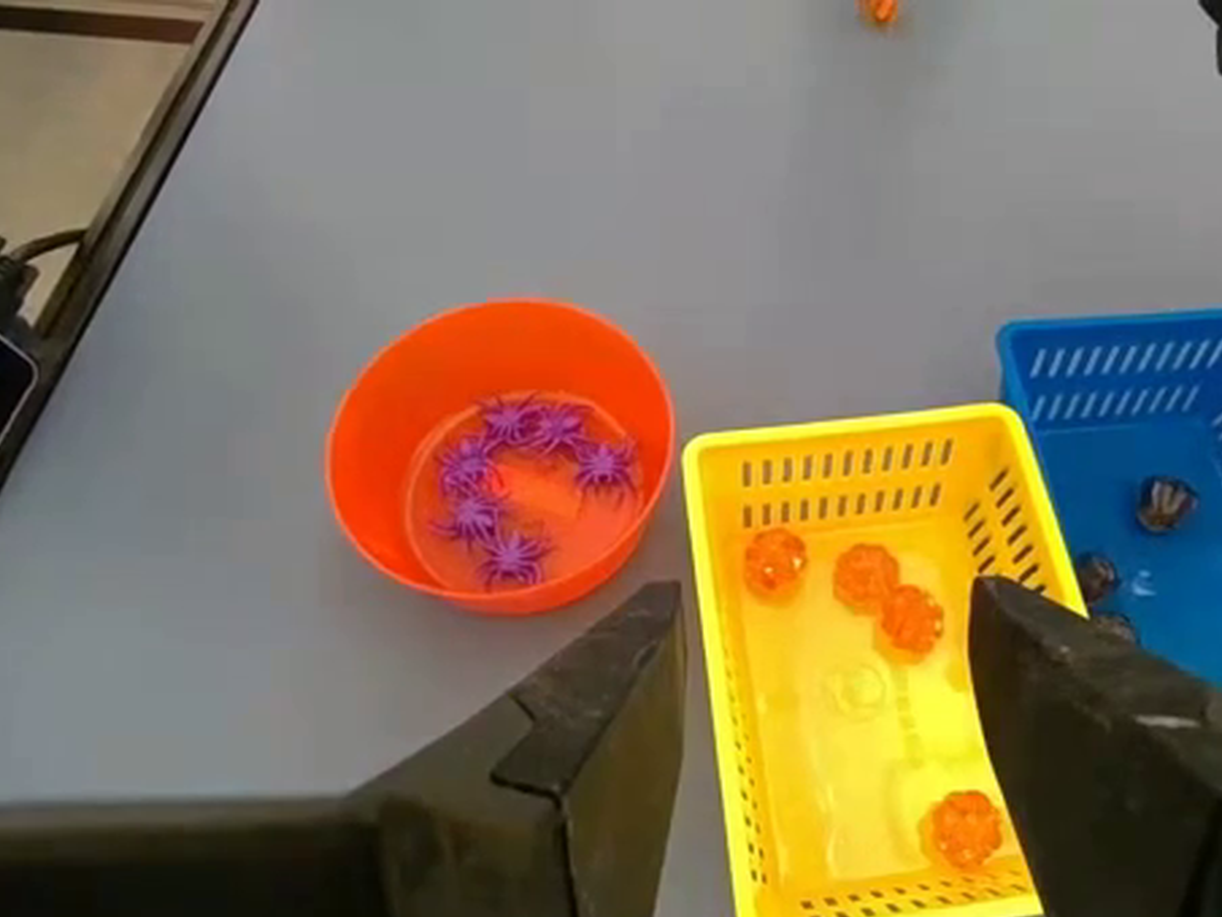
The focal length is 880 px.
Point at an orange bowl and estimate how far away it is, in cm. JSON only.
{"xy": [496, 350], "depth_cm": 33.9}
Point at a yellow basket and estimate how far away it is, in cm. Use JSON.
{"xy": [850, 745], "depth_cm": 29.3}
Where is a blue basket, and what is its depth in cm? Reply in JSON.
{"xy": [1188, 396], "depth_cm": 34.7}
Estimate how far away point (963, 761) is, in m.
0.290
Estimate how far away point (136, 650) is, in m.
0.308
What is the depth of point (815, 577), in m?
0.321
